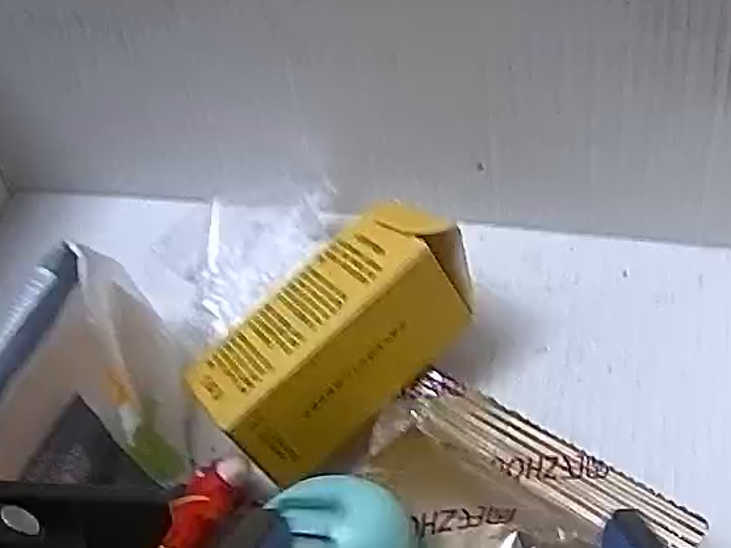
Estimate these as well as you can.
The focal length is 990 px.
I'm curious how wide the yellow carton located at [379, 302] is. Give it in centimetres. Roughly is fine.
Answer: around 4 cm
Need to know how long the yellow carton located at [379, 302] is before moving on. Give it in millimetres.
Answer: around 77 mm
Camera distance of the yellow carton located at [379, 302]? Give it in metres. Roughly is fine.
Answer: around 0.25 m
